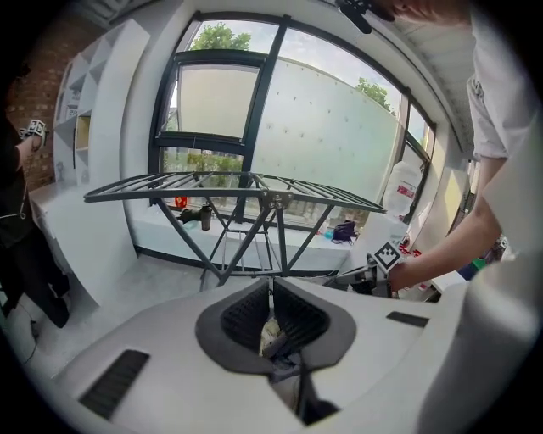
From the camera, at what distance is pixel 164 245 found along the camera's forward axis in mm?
927

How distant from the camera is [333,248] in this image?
1.152 meters

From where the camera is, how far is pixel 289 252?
1082mm

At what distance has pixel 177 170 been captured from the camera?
3.525ft

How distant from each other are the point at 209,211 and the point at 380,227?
4.540 feet

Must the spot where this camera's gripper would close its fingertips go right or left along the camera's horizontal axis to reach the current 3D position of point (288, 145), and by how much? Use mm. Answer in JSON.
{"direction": "right", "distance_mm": 148}

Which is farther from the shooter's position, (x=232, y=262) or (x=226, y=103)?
(x=226, y=103)

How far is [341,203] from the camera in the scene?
16.39 inches

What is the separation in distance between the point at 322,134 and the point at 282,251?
1.167 meters

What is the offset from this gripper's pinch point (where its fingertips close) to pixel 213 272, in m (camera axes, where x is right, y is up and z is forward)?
(-0.217, -0.148, 0.306)

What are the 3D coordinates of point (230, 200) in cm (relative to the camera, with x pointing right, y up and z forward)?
(-41.4, 16.3, 124.8)

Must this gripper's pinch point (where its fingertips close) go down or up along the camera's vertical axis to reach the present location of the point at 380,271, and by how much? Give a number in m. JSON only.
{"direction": "down", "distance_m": 0.083}

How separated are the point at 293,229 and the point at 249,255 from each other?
54.4cm

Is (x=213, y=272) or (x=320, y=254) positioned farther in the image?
(x=320, y=254)

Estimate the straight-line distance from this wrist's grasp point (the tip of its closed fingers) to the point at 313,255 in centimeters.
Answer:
115.0

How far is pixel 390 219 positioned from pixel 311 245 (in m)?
0.704

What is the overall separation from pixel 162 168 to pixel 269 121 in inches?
45.35

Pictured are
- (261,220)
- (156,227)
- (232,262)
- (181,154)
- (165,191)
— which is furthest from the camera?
(181,154)

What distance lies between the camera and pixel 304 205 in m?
1.373

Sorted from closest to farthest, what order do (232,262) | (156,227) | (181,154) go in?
(232,262) < (156,227) < (181,154)

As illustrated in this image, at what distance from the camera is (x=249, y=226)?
1.187 m

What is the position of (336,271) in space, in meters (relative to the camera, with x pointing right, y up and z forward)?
(0.737, -0.628, 1.304)

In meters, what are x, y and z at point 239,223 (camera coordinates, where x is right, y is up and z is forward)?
(-0.301, -0.064, 1.189)

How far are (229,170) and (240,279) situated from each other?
100.2 centimetres

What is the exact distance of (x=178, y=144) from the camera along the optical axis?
2.884 ft

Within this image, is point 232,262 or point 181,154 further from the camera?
point 181,154

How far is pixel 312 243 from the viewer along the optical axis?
1160mm
